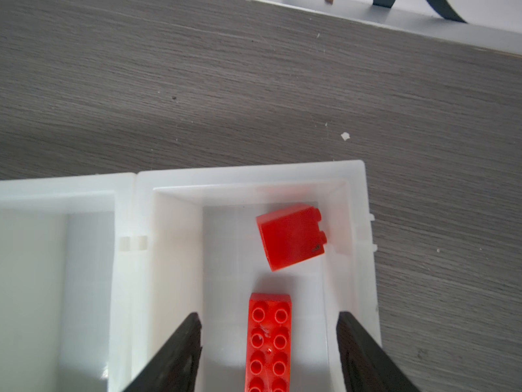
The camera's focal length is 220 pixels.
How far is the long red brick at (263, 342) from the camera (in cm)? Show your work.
Physical size: about 3.0 cm
Edges: (247, 342), (291, 343)
Apparent size = sqrt((291 - 247)^2 + (343 - 342)^2) = 44 px
Depth = focal length * physical size / apparent size = 220 * 3.0 / 44 = 15.0 cm
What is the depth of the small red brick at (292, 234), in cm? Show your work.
Physical size: about 4.1 cm
Edges: (263, 244), (319, 226)
Apparent size = sqrt((319 - 263)^2 + (244 - 226)^2) = 59 px
Depth = focal length * physical size / apparent size = 220 * 4.1 / 59 = 15.3 cm
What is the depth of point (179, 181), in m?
0.114
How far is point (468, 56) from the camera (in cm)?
20.8
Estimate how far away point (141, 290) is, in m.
0.108
